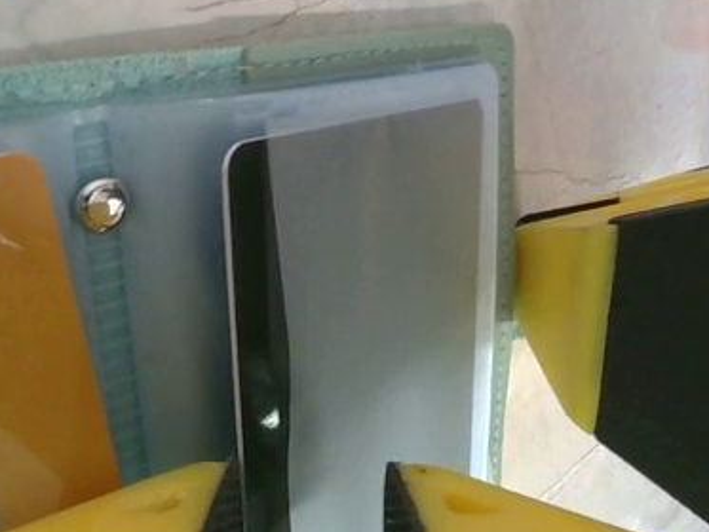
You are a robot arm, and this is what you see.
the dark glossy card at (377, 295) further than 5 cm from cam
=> yes
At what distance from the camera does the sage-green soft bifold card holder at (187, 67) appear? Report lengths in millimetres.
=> 90 mm
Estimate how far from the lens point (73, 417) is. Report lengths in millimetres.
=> 77 mm
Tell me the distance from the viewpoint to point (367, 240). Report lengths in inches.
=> 4.4 in
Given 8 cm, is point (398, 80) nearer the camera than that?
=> no
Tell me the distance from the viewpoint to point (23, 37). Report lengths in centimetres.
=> 7.6 cm
